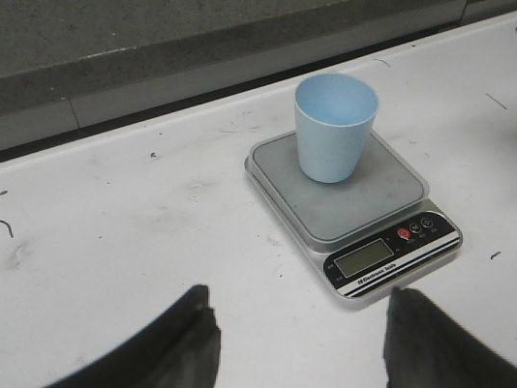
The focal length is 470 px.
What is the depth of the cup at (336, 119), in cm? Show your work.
Physical size ~ 10.0 cm
Opposite edges: (336, 74), (336, 182)
Apparent size = 182 - 74 = 108 px
Depth = focal length * physical size / apparent size = 470 * 10.0 / 108 = 43.5 cm
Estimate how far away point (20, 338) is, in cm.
37.9
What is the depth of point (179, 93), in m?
0.567
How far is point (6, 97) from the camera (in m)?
0.455
